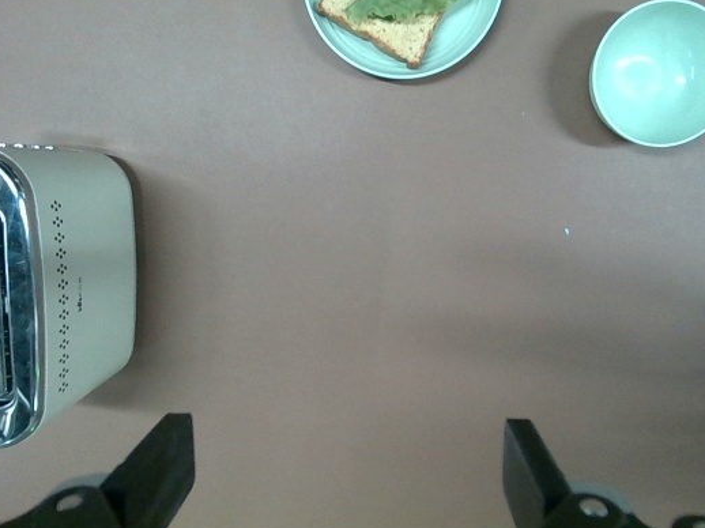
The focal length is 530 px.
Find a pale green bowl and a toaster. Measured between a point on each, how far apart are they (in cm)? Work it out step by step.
Pale green bowl: at (664, 72), depth: about 52.7 cm
Toaster: at (38, 215), depth: about 41.1 cm
Difference in the image plane: about 57.4 cm
Depth difference = 52.7 - 41.1 = 11.6 cm
Distance = sqrt(difference in the image plane^2 + depth difference^2) = sqrt(57.4^2 + 11.6^2) = 58.6 cm
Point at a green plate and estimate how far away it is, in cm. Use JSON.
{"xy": [467, 21], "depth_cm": 52.9}
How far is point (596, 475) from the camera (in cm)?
60.8
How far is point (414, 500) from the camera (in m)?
0.620
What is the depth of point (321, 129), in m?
0.559
